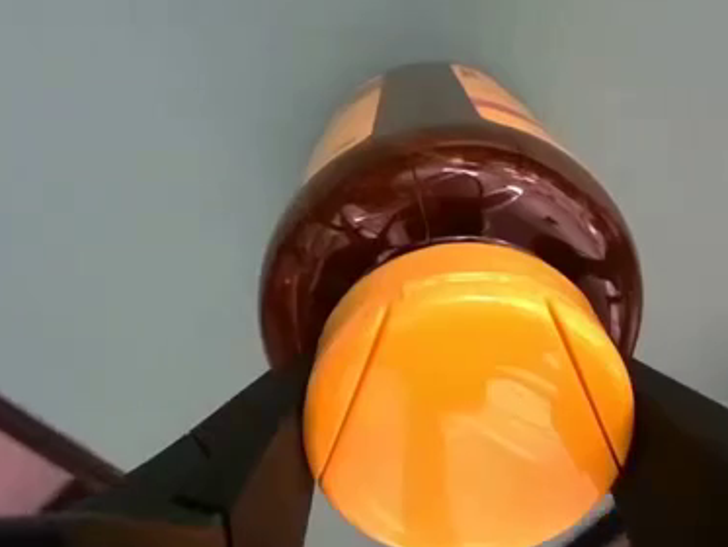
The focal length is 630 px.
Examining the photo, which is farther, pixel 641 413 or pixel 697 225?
pixel 697 225

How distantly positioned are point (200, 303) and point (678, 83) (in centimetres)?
17.9

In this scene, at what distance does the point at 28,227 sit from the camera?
0.232 m

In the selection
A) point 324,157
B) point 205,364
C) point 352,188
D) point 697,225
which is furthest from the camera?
point 205,364

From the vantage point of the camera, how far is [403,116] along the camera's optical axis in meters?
0.119

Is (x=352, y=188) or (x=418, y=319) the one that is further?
(x=352, y=188)

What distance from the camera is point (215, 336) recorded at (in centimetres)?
24.3

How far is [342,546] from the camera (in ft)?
0.913

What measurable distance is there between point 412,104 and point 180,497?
9.0 cm

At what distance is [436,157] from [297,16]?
0.116 m

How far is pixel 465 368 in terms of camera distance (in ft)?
0.260

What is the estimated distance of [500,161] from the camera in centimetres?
9.9

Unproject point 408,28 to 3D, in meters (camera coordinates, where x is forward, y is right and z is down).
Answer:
(0.193, 0.014, -0.075)

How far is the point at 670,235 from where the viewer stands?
8.25 inches

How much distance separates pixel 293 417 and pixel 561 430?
0.115 feet

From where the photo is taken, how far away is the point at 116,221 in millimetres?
228

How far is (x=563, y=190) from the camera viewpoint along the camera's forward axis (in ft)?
0.325

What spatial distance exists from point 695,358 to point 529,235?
0.544 ft

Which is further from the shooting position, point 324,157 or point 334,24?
point 334,24

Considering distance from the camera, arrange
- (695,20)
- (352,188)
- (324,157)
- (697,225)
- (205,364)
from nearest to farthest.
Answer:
(352,188) < (324,157) < (695,20) < (697,225) < (205,364)

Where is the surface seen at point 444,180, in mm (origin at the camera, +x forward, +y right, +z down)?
(99, 13, -14)

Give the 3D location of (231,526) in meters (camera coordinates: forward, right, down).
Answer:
(0.062, -0.013, 0.024)

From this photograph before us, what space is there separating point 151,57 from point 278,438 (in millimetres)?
165
